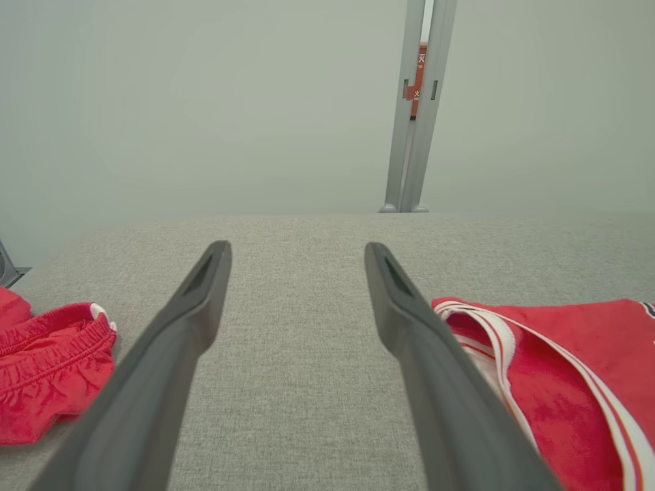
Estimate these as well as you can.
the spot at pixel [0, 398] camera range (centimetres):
17
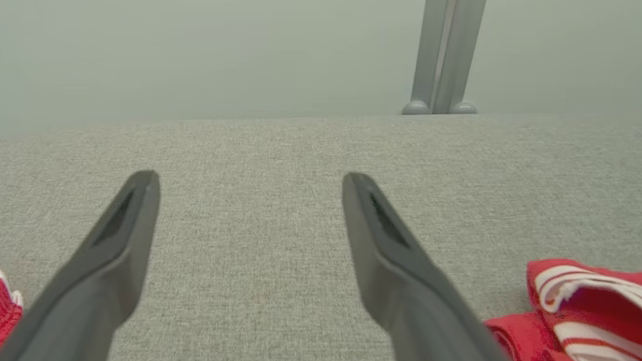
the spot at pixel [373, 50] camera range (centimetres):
68
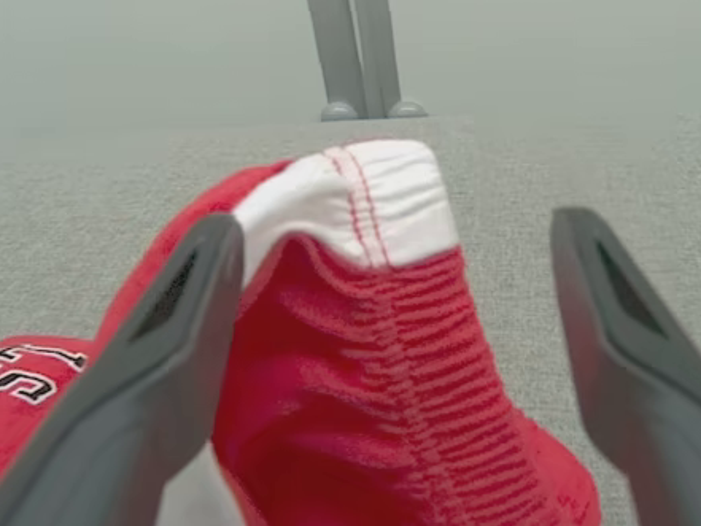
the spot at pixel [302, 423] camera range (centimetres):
13
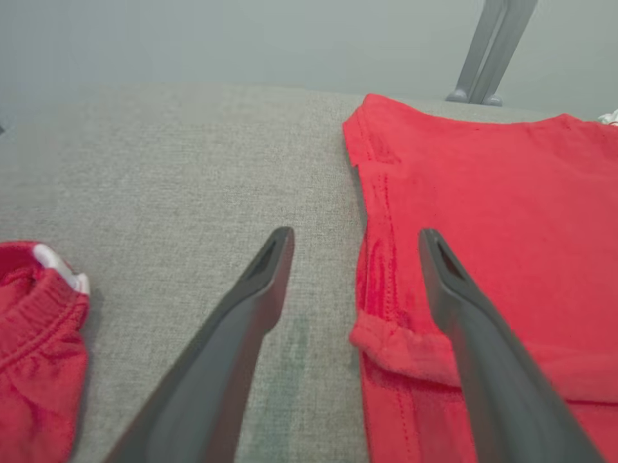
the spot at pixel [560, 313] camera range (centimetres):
15
